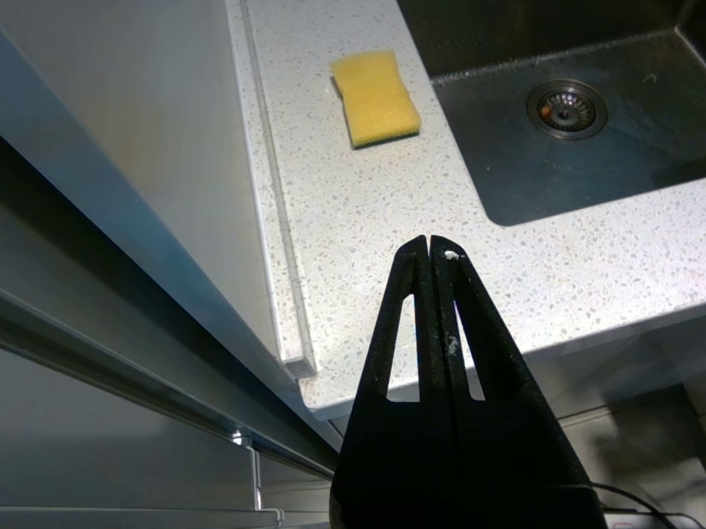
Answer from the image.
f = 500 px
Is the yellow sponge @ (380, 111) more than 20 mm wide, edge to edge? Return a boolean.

true

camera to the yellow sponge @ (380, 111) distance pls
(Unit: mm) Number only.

419

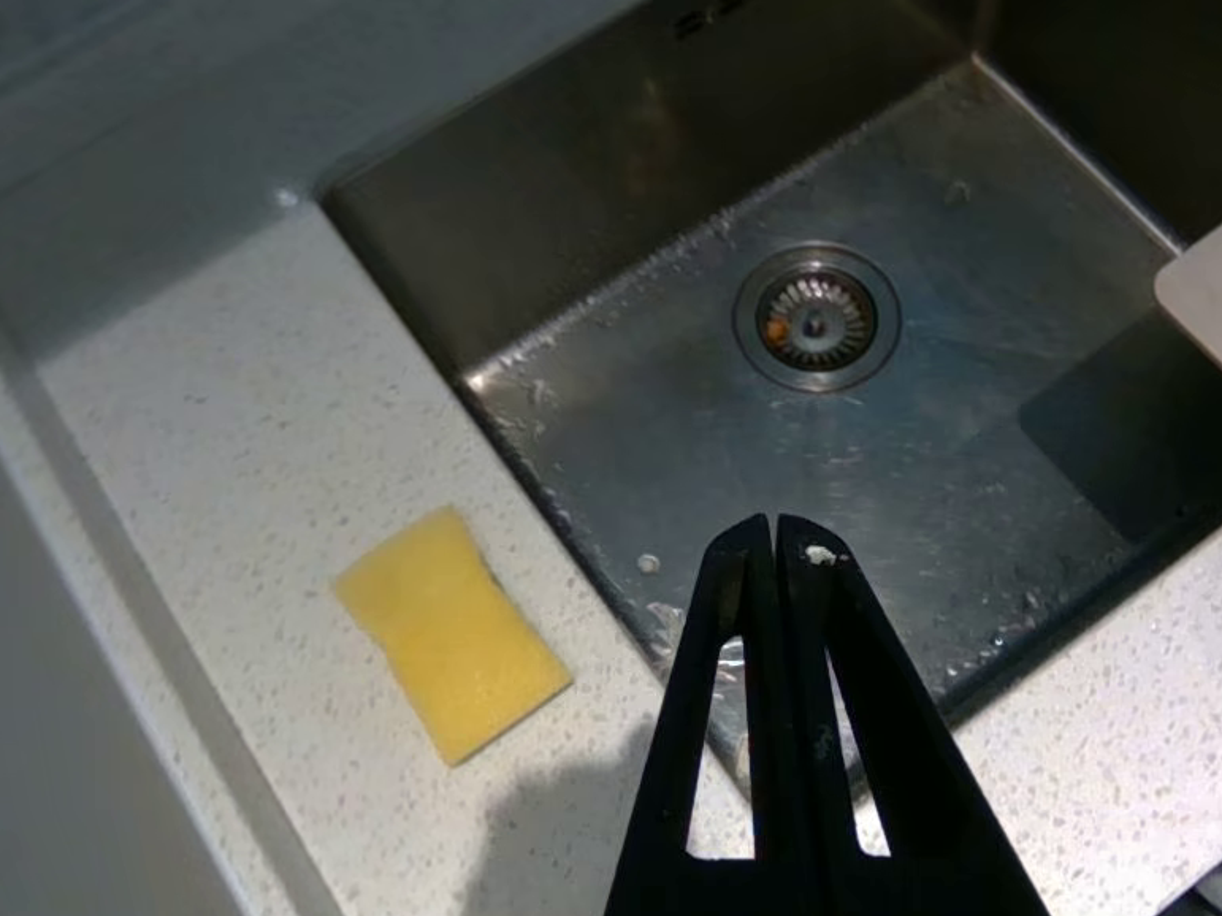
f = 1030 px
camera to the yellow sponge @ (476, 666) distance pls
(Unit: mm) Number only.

413

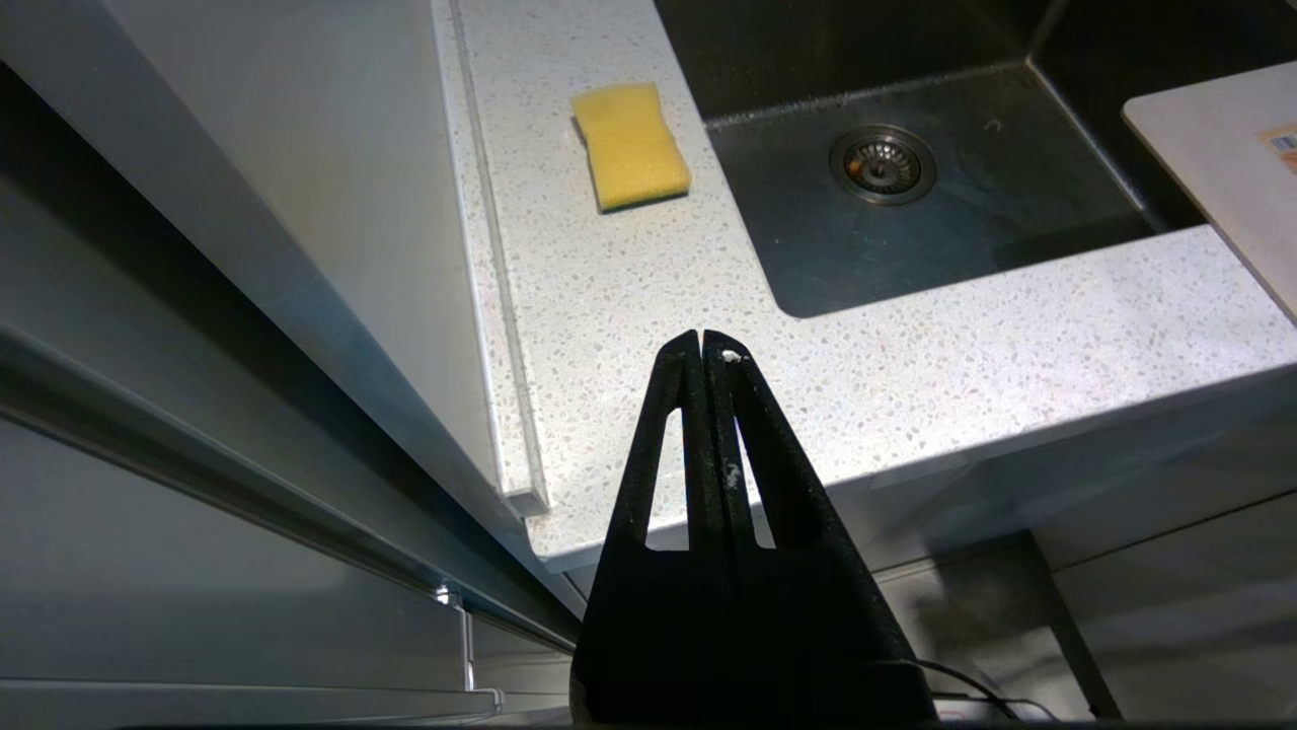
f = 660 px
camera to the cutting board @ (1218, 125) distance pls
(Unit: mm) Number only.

465

